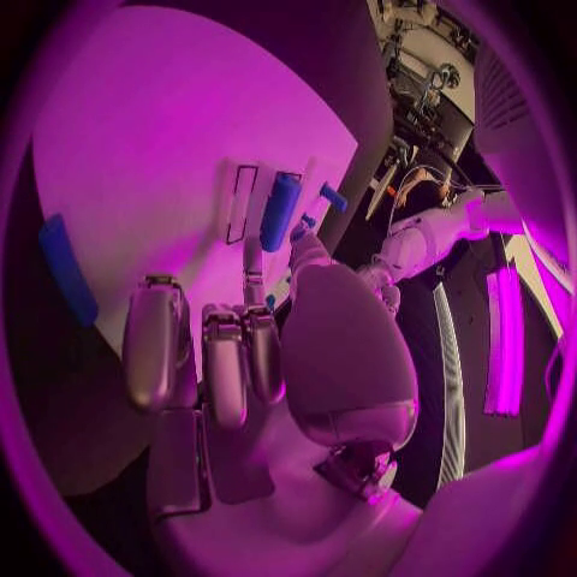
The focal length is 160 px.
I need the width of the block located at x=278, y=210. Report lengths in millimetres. Around 24 millimetres
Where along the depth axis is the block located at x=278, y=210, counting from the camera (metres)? Around 0.138 metres
